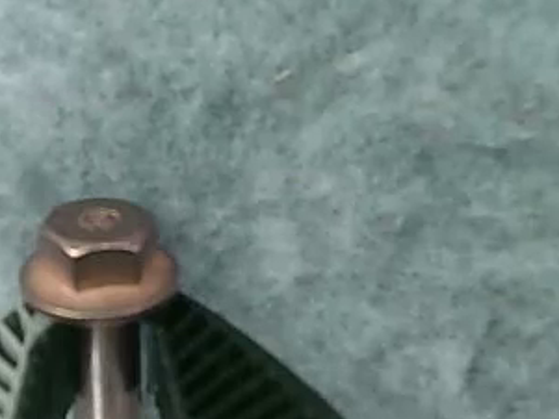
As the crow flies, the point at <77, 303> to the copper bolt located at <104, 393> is 0.6 inches.
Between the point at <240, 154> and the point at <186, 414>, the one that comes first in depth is the point at <186, 414>.
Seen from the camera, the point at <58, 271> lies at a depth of 4.2 inches.
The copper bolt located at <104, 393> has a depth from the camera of 4.5 inches.
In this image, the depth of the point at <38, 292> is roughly 4.2 inches.
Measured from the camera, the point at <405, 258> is 5.1 inches away.
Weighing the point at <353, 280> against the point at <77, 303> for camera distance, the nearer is the point at <77, 303>.
